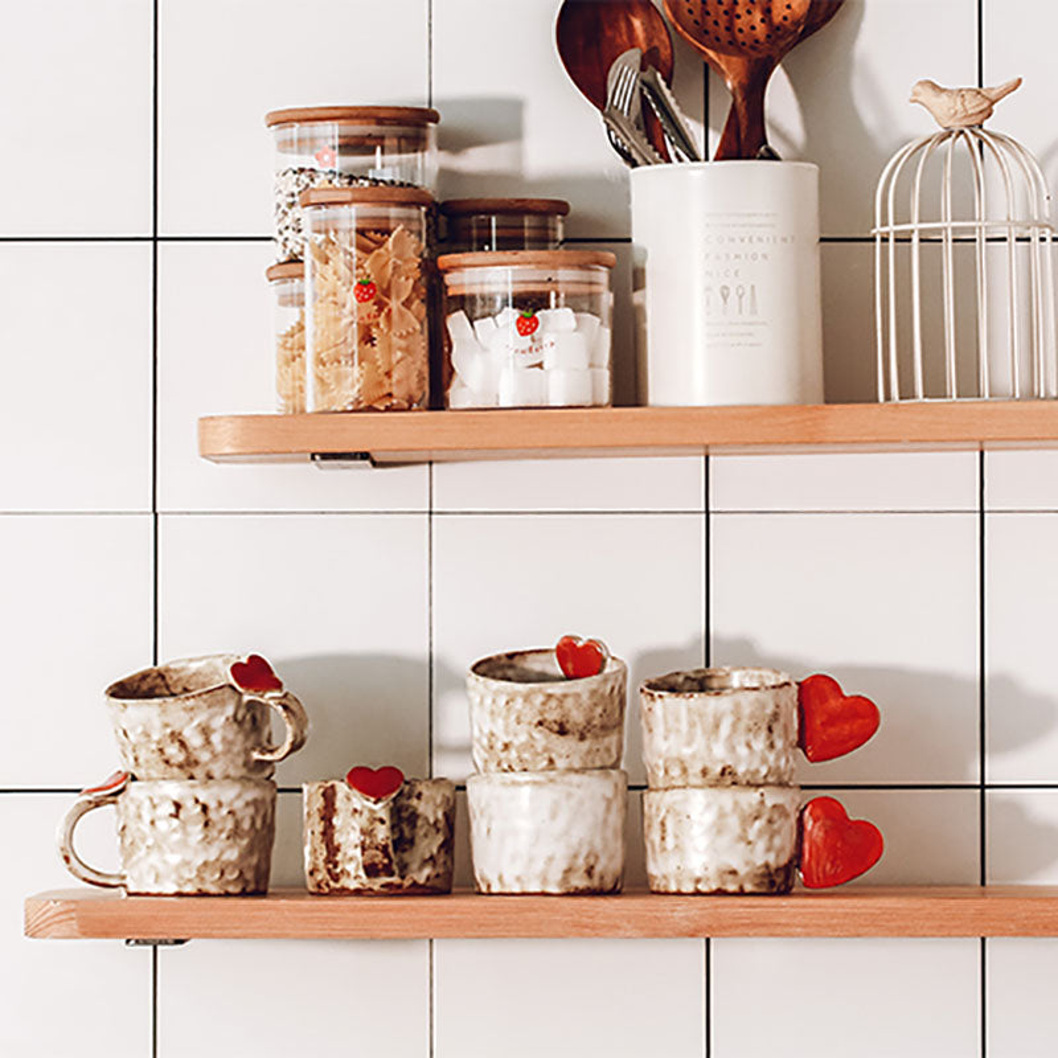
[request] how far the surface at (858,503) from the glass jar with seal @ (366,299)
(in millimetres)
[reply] Approximately 338 mm
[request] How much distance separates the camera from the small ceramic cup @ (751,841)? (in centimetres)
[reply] Approximately 135.9 cm
